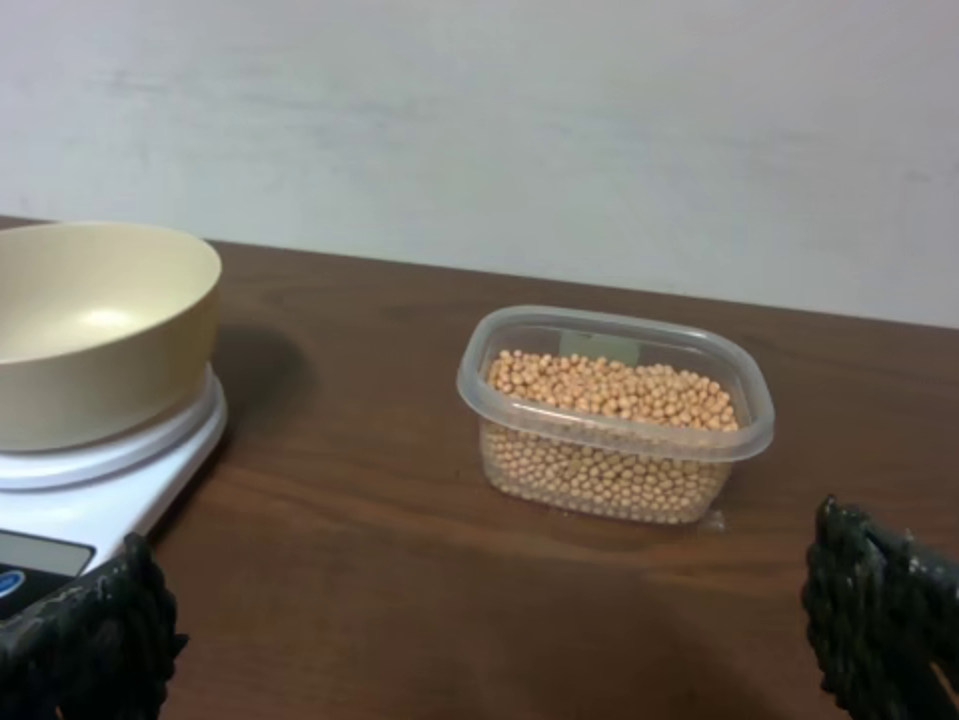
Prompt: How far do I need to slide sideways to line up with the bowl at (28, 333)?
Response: Roughly 26.1 centimetres to the left.

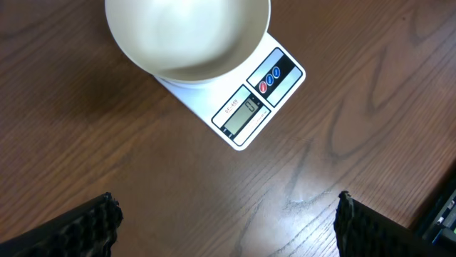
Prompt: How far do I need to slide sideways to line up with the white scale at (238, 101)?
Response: Roughly 1.3 centimetres to the right.

